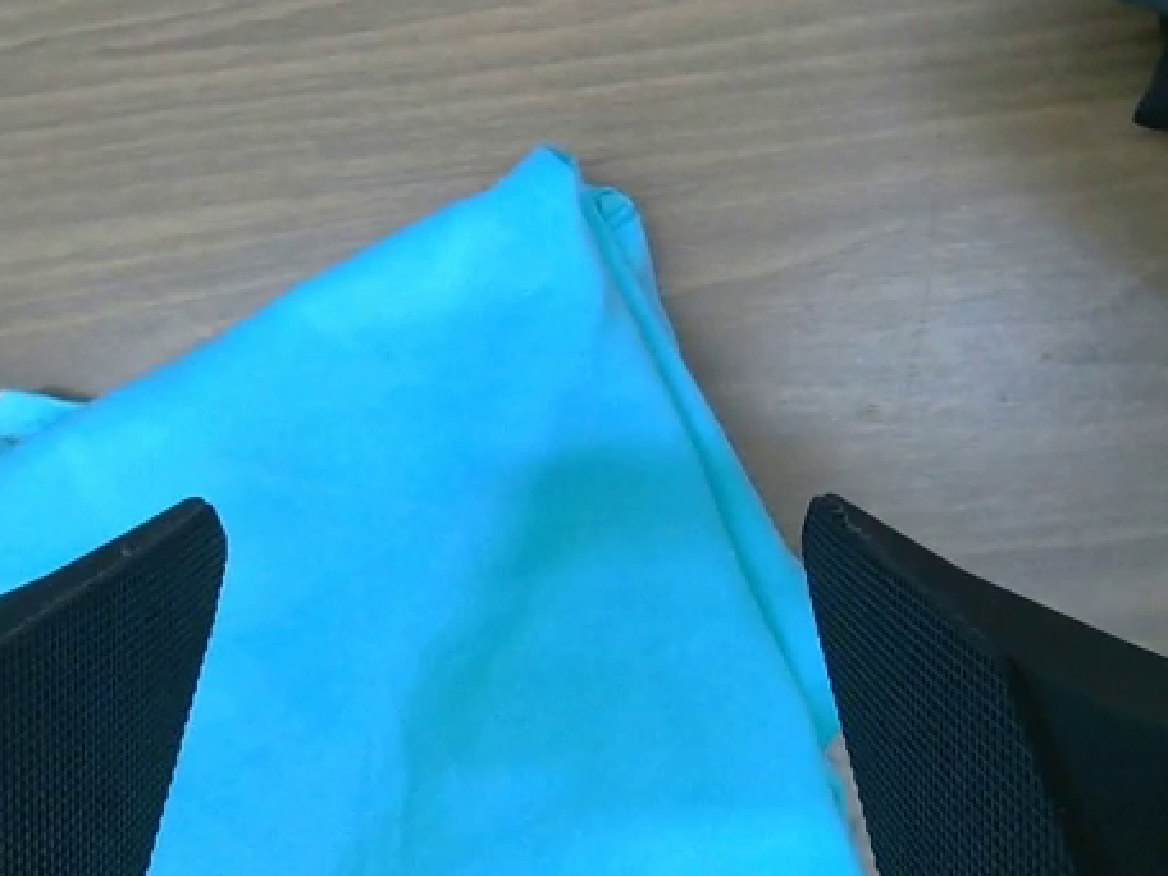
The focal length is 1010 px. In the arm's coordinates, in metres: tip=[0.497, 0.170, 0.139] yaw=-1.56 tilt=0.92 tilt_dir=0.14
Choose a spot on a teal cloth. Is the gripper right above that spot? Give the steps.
Teal cloth: pixel (516, 715)
Going straight down, the gripper lands at: (580, 488)
Error right in the picture ~ -0.014 m
Error up in the picture ~ -0.049 m
Picture right, in the arm's axes = (cos(yaw), sin(yaw)) = (cos(-1.56), sin(-1.56)) = (0.011, -1.000)
Picture up, in the arm's axes = (-sin(yaw), cos(yaw)) = (1.000, 0.011)
Move = error right * picture right + error up * picture up = -0.014 * (0.011, -1.000) + (-0.049) * (1.000, 0.011) = (-0.049, 0.013) m
Target = tip + move = (0.497, 0.170) + (-0.049, 0.013) = (0.448, 0.183) m
Distance to move = sqrt((-0.049)**2 + 0.013**2) = 0.051 m
Lined up (within 0.02 m)? 0.051 >= 0.02, so no
